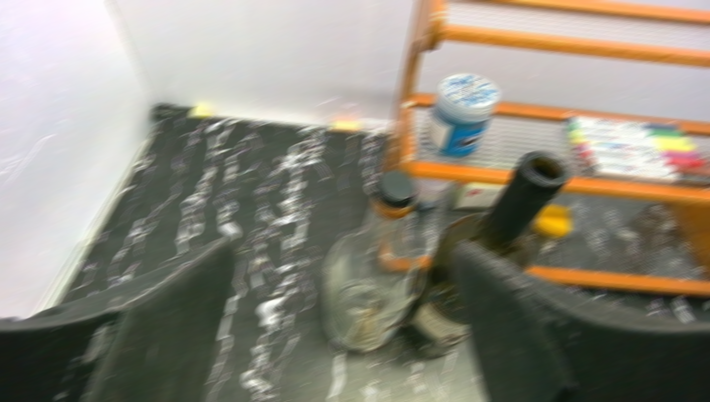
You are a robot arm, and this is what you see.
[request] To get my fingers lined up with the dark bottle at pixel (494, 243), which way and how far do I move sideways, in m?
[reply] Right: 0.110 metres.
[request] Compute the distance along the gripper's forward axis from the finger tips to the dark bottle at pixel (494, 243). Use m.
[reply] 0.067 metres.
